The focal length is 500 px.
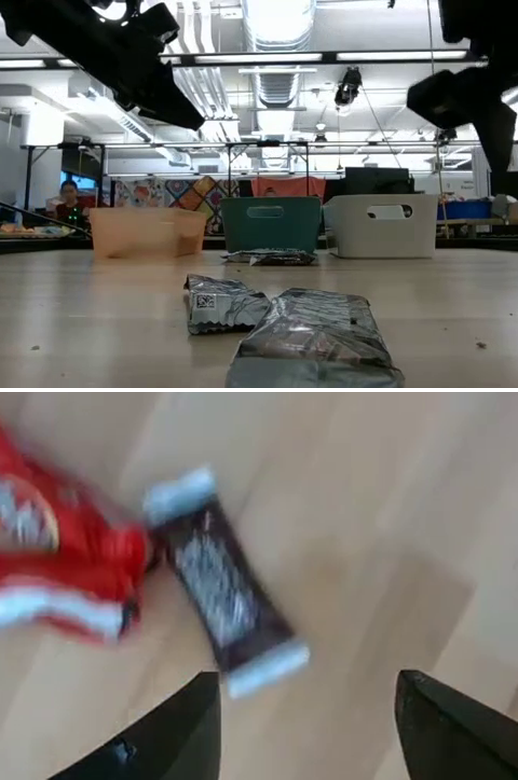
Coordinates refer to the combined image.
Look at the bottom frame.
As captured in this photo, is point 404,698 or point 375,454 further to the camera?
point 375,454

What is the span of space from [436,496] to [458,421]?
27 mm

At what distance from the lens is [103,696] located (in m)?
0.19

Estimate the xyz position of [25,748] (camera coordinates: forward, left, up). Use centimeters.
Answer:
(19.1, 8.9, -6.2)

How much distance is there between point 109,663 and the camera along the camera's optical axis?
7.40 inches

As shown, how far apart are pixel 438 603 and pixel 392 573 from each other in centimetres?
2.0

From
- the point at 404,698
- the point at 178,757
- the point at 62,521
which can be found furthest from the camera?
the point at 62,521

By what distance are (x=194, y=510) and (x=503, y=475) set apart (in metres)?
0.11

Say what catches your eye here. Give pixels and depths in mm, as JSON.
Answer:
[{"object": "dark bar", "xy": [223, 594], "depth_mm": 171}]

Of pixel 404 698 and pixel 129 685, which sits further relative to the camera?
pixel 129 685

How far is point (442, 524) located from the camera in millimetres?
178

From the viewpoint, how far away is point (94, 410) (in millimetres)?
189

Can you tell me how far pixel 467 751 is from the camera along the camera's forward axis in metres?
0.08

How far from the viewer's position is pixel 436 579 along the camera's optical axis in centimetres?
17.8

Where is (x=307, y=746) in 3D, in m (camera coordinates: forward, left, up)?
(0.182, -0.018, -0.059)

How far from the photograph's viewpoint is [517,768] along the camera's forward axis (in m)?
0.07

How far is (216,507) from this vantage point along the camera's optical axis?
17.5 cm

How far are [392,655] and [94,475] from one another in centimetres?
12.6
